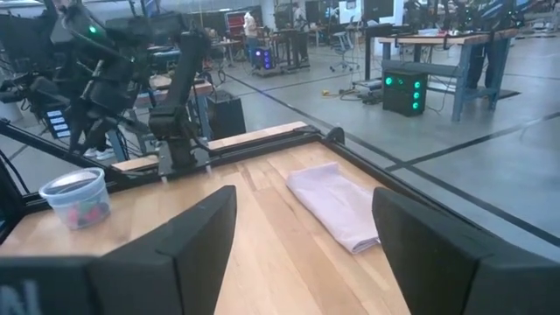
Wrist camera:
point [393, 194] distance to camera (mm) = 97
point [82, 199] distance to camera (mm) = 515
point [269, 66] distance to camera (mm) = 5320
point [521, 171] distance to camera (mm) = 2050
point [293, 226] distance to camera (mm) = 476
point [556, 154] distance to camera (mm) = 2205
